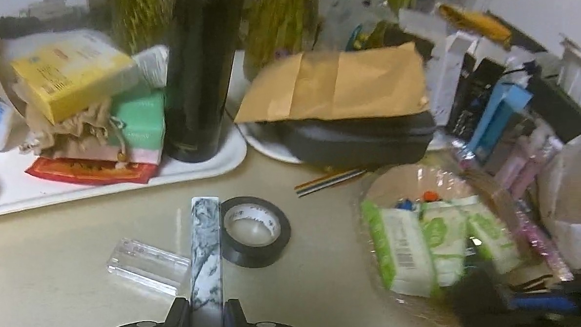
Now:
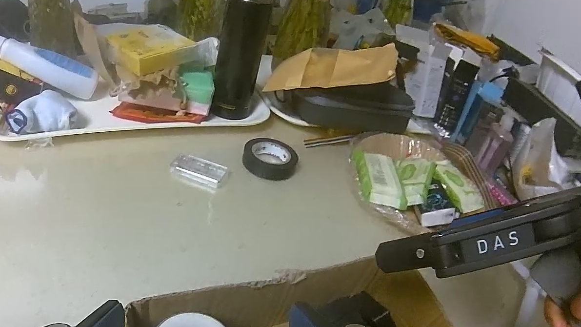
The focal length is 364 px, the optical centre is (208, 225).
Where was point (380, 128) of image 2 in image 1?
[395, 160]
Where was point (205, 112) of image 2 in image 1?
[155, 160]
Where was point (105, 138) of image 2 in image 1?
[19, 218]
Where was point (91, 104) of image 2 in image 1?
[6, 158]
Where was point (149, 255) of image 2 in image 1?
out of view
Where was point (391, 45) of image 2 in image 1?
[410, 47]
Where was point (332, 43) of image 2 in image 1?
[319, 32]
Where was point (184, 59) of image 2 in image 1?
[117, 89]
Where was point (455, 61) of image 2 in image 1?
[476, 60]
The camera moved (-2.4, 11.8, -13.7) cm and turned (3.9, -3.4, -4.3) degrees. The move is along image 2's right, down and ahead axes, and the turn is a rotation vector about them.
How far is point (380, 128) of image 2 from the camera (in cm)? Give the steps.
In image 1: (395, 160)
Lens distortion: too large to triangulate
Depth: about 50.7 cm
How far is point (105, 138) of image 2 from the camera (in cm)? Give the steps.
In image 1: (19, 218)
Lens distortion: too large to triangulate
Depth: about 46.8 cm
